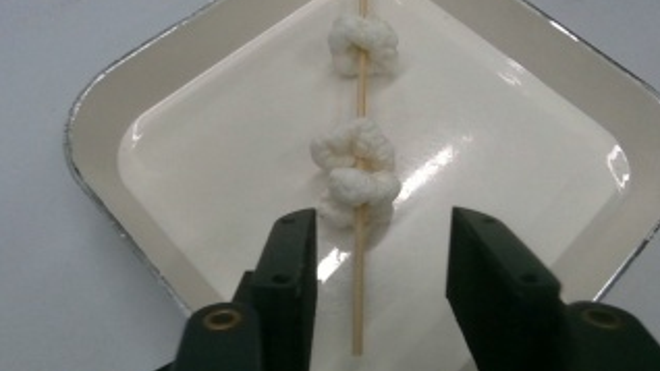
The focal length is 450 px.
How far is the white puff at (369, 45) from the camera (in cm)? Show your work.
Physical span ≈ 2.2 cm
Edges: (331, 45), (395, 45)
Span in pixels = 395 − 331 = 64 px
Depth = focal length × physical span ÷ span in pixels = 450 × 2.2 ÷ 64 = 15.5 cm
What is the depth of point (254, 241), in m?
0.138
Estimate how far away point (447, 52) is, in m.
0.169
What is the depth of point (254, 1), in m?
0.161
